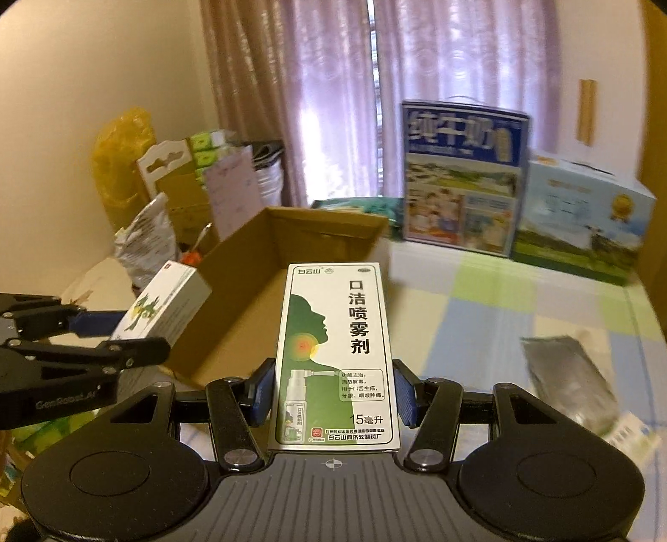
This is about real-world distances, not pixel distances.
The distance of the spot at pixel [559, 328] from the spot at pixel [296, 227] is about 46.1cm.
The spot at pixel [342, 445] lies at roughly 10.3cm from the camera.
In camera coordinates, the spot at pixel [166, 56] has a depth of 135.6cm.
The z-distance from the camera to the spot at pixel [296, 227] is 52.3cm.
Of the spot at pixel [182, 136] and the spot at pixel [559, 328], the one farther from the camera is the spot at pixel [182, 136].
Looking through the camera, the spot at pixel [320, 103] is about 146.7cm away.
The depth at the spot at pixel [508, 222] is 51.8cm.
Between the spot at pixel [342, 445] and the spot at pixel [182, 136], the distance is 203.7cm.
